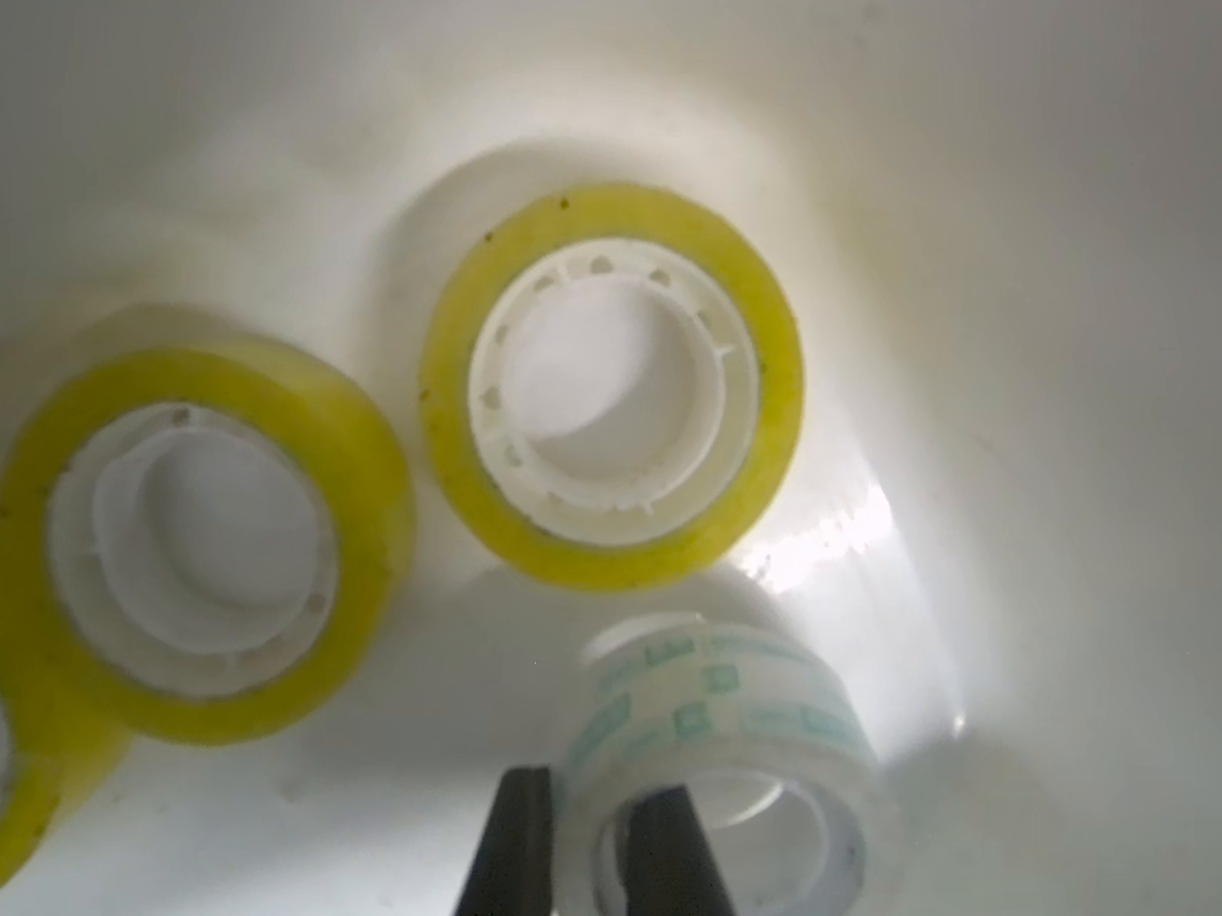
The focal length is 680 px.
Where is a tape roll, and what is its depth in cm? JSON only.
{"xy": [204, 484], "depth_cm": 9.8}
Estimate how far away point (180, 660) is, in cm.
9.2
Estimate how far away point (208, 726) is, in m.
0.090
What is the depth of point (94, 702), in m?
0.089
